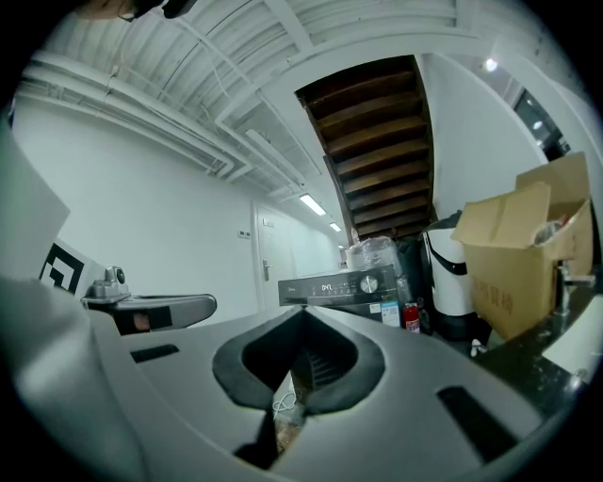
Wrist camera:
Next: the spot at (301, 230) or the spot at (317, 189), which is closer to the camera?
A) the spot at (301, 230) B) the spot at (317, 189)
B
In this picture, how far from the camera is the spot at (222, 140)?
A) 0.26 m B) 1.19 m C) 0.56 m
B
depth from camera for the spot at (259, 214)
A) 0.55 m B) 1.12 m C) 2.27 m D) 0.27 m
C
Camera-to-spot at (224, 187) range?
A) 1.75 m B) 3.35 m
A
From the camera's viewpoint, is the spot at (185, 273) closer in than the spot at (349, 290)?
A) Yes B) No
B
What's the straight distance from the spot at (259, 214) over to the spot at (224, 187)?
A) 0.36 m B) 0.70 m C) 1.37 m D) 0.18 m
B
